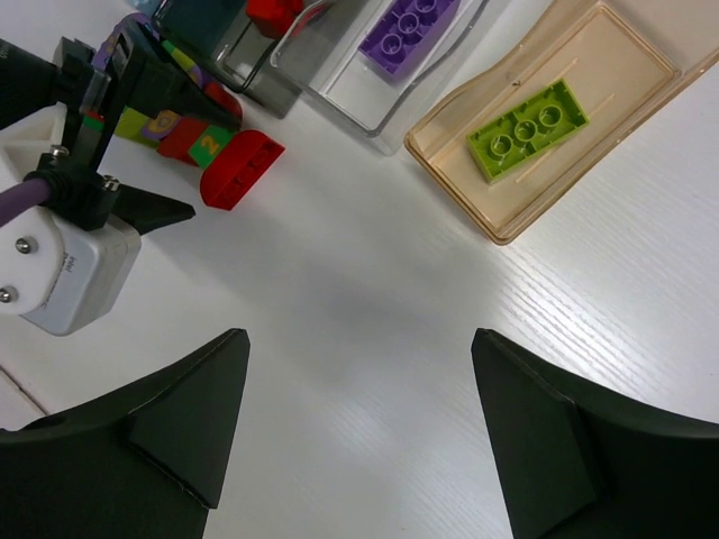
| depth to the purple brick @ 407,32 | 276 mm |
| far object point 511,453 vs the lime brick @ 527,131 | The lime brick @ 527,131 |
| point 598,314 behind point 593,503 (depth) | 205 mm |
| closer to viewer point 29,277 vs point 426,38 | Point 29,277 |
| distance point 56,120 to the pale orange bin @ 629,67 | 308 mm |
